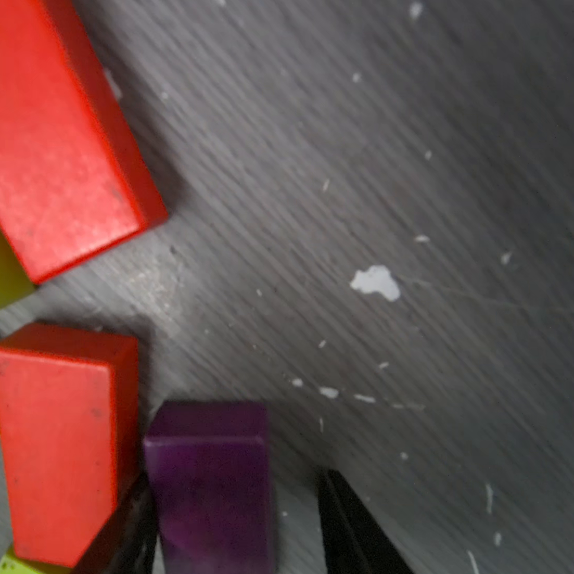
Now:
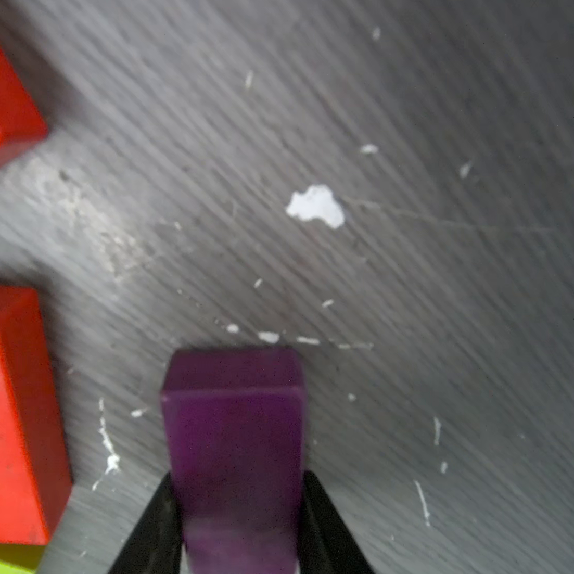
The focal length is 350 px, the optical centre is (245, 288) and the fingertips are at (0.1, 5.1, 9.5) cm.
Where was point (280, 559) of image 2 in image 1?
out of view
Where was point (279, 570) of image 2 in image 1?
out of view
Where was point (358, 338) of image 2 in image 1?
[411, 399]
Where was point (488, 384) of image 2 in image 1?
[539, 454]
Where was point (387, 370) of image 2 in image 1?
[439, 432]
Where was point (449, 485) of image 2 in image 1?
[505, 560]
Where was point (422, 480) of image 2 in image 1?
[475, 551]
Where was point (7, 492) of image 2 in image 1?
[91, 516]
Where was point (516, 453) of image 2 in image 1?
out of view
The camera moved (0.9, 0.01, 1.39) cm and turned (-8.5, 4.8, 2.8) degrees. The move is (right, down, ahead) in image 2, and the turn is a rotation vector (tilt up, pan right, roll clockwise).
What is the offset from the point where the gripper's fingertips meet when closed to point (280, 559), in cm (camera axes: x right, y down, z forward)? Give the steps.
Same point in image 1: out of view, so can't triangulate
Depth by eye ≈ 8.8 cm
Right of the camera ≈ 0.9 cm
Down from the camera ≈ 6.3 cm
From the fingertips = (right, down, depth) - fingertips = (0.9, 6.3, 8.8) - (0.1, 5.1, 9.5) = (0.8, 1.2, -0.7) cm
Between the fingers? yes
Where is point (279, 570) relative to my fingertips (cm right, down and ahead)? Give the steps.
Same point in image 1: out of view, so can't triangulate
Depth by eye ≈ 8.9 cm
Right of the camera ≈ 0.9 cm
Down from the camera ≈ 6.7 cm
From the fingertips = (right, down, depth) - fingertips = (0.9, 6.7, 8.9) - (0.1, 5.1, 9.5) = (0.8, 1.6, -0.6) cm
Between the fingers? maybe
